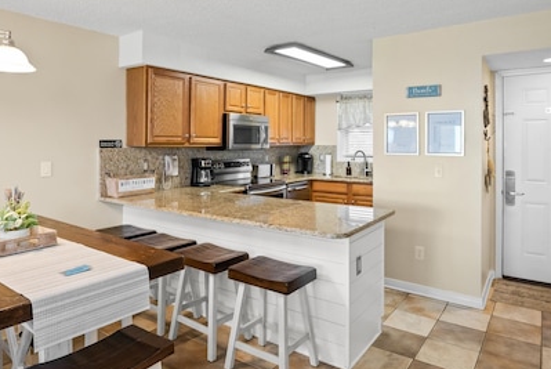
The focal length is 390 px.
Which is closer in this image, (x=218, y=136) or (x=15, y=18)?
(x=15, y=18)

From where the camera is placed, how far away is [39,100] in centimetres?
312

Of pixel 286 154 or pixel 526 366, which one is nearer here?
pixel 526 366

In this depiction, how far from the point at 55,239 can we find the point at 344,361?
181 centimetres

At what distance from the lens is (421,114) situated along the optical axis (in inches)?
139

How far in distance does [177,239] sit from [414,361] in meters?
1.81

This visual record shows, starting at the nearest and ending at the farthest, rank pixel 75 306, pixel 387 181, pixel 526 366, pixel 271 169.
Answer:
pixel 75 306, pixel 526 366, pixel 387 181, pixel 271 169

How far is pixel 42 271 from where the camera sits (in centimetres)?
166

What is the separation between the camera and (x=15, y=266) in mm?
1713

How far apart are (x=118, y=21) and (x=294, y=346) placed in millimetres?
2837

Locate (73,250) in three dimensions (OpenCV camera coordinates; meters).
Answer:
(-1.00, 0.32, 1.95)

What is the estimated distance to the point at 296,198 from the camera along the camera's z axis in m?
5.46

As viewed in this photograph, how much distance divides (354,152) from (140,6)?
13.2 feet

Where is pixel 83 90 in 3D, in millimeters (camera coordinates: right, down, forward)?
(-1733, -853, 3421)

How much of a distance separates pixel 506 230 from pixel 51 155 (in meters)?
4.37

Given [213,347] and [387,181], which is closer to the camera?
[213,347]

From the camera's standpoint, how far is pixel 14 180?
3.04 m

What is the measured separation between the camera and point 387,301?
3.54m

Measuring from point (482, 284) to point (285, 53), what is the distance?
2836mm

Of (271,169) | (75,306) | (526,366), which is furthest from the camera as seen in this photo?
(271,169)

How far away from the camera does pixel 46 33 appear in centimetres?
311

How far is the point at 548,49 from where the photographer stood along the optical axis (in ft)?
9.80

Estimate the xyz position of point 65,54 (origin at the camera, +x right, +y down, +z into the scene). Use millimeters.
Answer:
(-1820, -1130, 3256)
